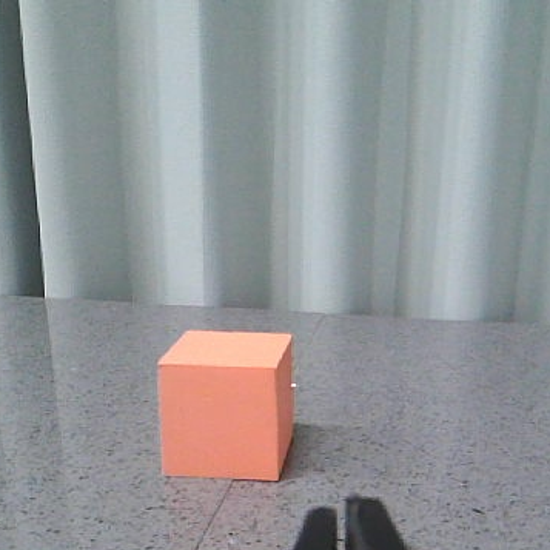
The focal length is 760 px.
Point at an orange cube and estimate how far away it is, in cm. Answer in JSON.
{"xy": [225, 381], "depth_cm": 37.8}
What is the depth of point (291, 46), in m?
0.661
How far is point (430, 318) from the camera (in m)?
0.721
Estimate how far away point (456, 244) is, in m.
0.686
